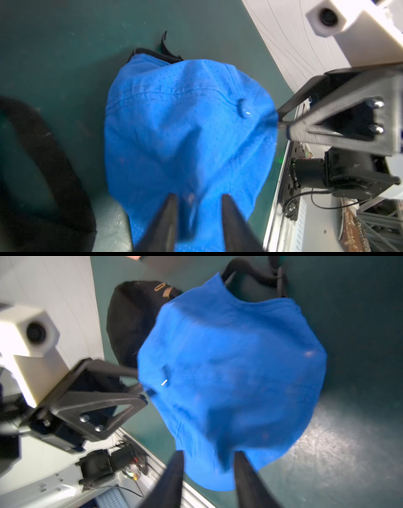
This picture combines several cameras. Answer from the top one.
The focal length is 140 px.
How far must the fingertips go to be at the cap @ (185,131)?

4.6 centimetres

